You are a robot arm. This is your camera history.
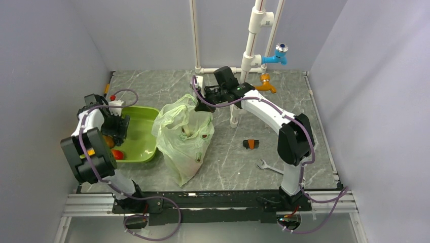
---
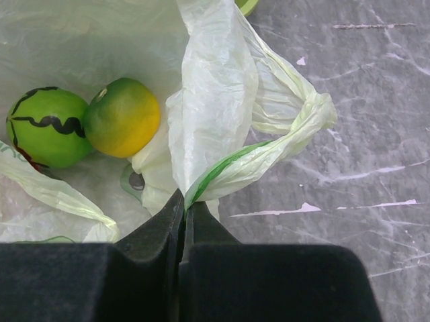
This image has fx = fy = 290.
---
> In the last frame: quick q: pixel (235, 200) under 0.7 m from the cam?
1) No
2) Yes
2
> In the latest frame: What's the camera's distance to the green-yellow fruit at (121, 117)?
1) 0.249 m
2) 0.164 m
1
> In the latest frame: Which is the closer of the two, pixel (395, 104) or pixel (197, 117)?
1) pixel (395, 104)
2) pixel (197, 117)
2
